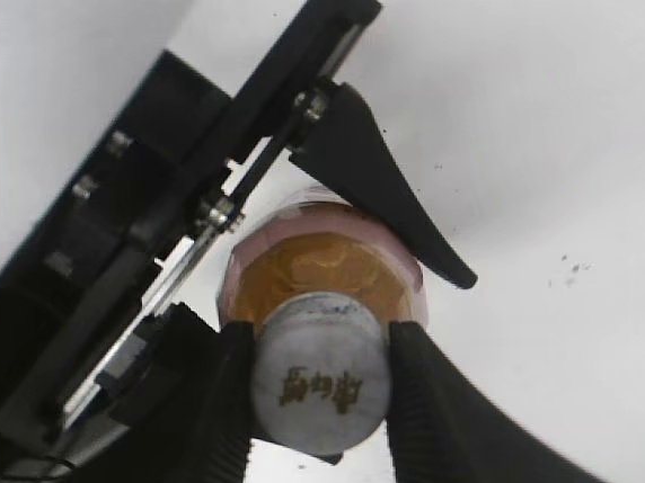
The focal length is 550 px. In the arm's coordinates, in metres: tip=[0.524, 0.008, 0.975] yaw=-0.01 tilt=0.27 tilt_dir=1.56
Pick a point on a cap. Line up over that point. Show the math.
Cap: at (318, 386)
Where the gripper would land: (323, 365)
Error right in the image ≈ -0.001 m
Error up in the image ≈ 0.002 m
Image right, in the arm's axes = (cos(yaw), sin(yaw)) = (cos(-0.01), sin(-0.01)) = (1.000, -0.010)
Image up, in the arm's axes = (-sin(yaw), cos(yaw)) = (0.010, 1.000)
Move = error right · image right + error up · image up = -0.001 · (1.000, -0.010) + 0.002 · (0.010, 1.000) = (-0.001, 0.002) m
Target = tip + move = (0.524, 0.008) + (-0.001, 0.002) = (0.523, 0.010) m
Distance to move = √((-0.001)² + 0.002²) = 0.002 m
Already lined up (within 0.02 m)? 0.002 < 0.02, so yes
